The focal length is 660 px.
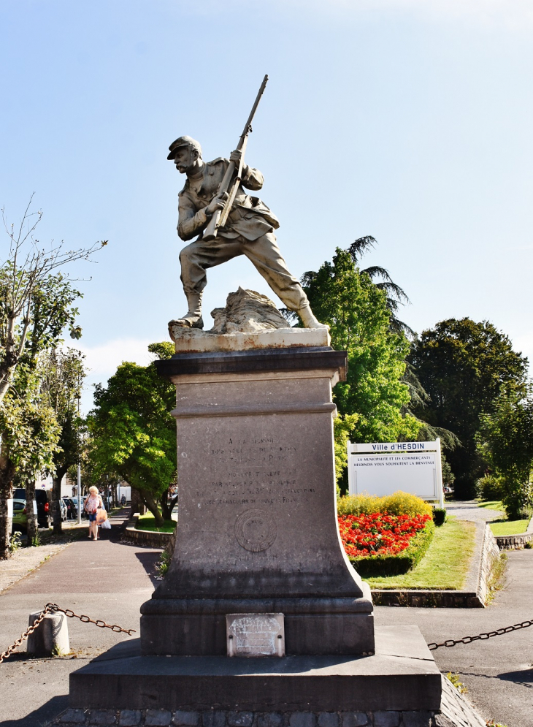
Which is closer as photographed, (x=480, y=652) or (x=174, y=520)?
(x=480, y=652)

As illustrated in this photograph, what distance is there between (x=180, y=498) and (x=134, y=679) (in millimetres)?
1381

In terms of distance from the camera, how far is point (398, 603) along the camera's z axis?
1004cm

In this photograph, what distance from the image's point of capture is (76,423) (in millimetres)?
26953

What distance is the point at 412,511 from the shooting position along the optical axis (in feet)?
55.4

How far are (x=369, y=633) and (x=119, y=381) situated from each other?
25087 mm

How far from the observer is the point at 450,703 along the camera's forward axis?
15.2ft

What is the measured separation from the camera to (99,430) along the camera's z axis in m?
27.6

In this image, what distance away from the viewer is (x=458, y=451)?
157 feet

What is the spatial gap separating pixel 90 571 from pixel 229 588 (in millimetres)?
10778

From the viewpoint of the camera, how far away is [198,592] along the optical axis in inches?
201

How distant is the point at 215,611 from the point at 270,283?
288cm

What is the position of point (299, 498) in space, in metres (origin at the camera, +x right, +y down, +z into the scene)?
(0.26, 1.07, 5.27)

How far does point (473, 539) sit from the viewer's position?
15.8 meters

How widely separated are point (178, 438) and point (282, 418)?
2.88ft

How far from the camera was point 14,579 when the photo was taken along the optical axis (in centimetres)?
1375

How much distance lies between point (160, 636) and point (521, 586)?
29.9ft

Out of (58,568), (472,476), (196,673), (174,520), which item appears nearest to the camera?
(196,673)

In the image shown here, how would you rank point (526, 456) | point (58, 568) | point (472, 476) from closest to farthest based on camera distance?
point (58, 568) → point (526, 456) → point (472, 476)

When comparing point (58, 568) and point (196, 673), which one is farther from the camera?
point (58, 568)

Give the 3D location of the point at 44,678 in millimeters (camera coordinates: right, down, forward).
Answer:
(-2021, 2871, 6059)

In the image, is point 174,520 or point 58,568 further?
point 174,520

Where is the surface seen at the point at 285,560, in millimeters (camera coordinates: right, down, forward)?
(150, 1525, 5156)
